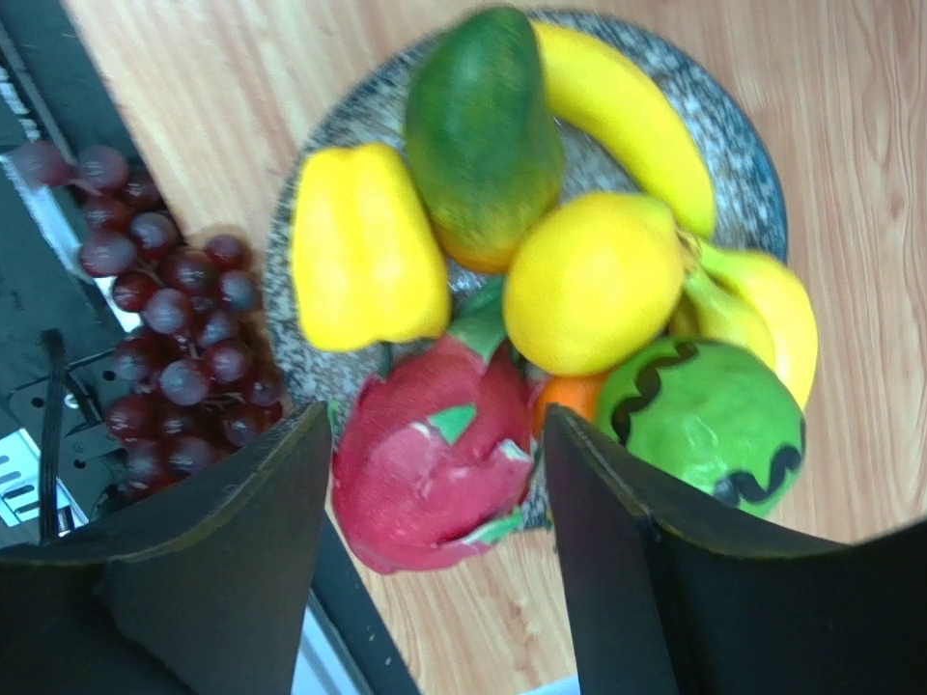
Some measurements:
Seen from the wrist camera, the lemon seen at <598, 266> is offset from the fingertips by six centimetres to the right.
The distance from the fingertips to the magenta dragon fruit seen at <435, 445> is eleven centimetres.
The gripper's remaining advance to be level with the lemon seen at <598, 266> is nine centimetres.
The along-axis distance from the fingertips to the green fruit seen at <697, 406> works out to four centimetres.
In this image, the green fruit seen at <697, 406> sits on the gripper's right.
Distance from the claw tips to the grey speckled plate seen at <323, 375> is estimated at nineteen centimetres.
